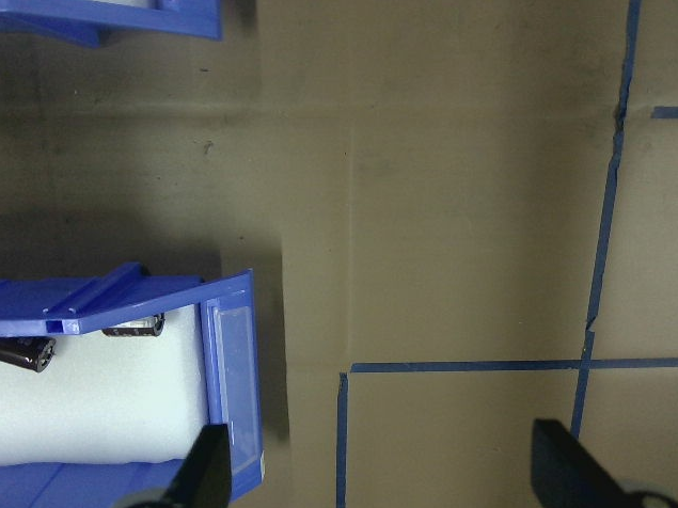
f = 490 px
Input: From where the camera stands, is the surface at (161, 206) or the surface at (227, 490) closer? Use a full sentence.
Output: Measured from the camera, the closer of the surface at (161, 206) and the surface at (227, 490) is the surface at (227, 490).
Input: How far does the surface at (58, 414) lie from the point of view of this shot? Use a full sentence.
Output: The range from the camera to the surface at (58, 414) is 16 inches.
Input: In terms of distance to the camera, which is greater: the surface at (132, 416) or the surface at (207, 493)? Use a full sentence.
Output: Of the two, the surface at (132, 416) and the surface at (207, 493), the farther is the surface at (132, 416).
